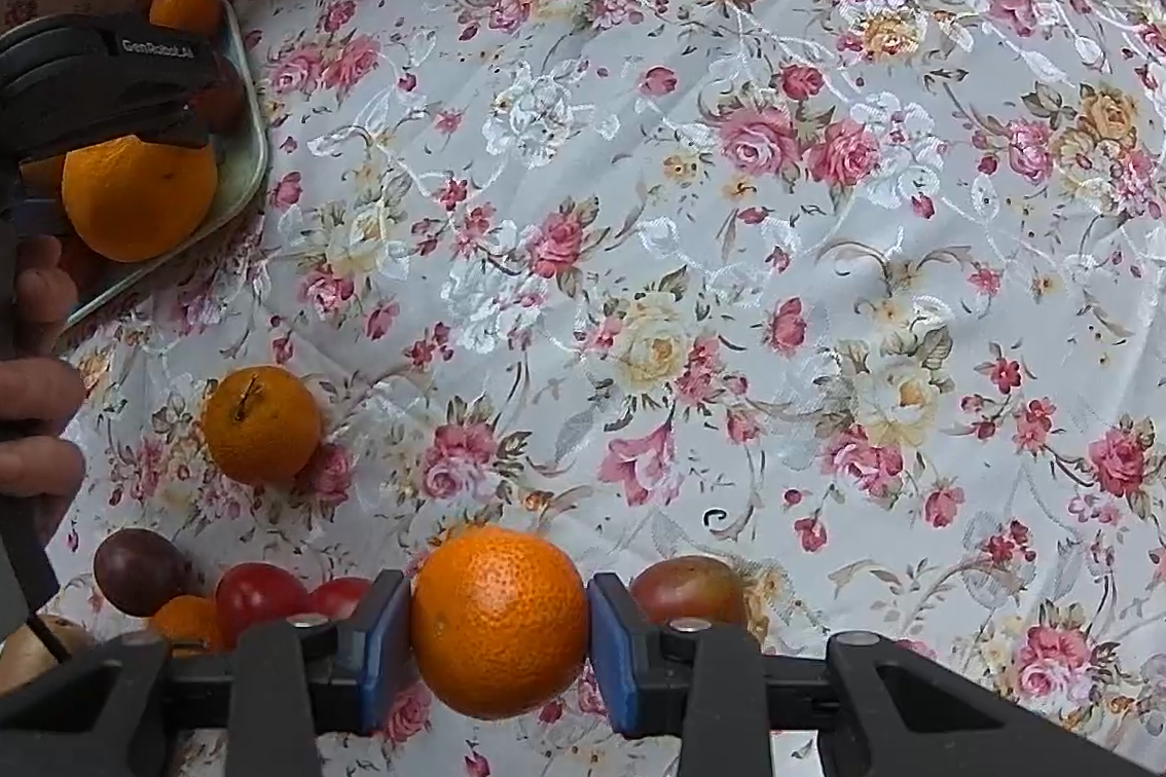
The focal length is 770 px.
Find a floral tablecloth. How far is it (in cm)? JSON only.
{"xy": [689, 191], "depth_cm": 25.3}
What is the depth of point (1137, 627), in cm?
18.1
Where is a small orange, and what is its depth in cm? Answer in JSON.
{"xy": [499, 622], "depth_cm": 11.8}
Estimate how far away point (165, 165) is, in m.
0.26
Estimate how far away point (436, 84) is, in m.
0.29
